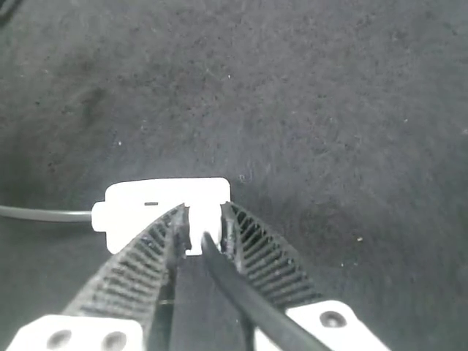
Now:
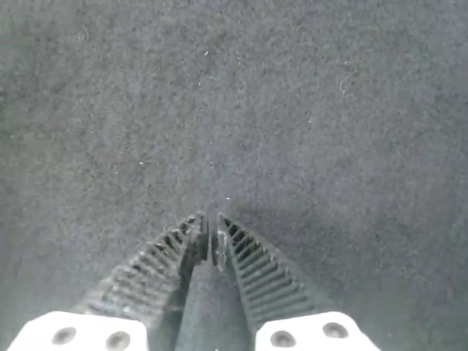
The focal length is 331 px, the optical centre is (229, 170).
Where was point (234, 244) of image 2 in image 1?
moved
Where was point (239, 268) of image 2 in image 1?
moved
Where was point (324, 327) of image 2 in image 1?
on the gripper
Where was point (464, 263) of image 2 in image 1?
out of view
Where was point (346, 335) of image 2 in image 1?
on the gripper
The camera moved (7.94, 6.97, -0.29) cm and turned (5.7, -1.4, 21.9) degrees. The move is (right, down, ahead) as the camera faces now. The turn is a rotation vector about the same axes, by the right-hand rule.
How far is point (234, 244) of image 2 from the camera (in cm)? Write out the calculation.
Same point in image 1: it moved, so can't triangulate
Depth ≈ 11.4 cm
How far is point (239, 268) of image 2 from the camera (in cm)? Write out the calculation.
Same point in image 1: it moved, so can't triangulate
Depth ≈ 10.2 cm
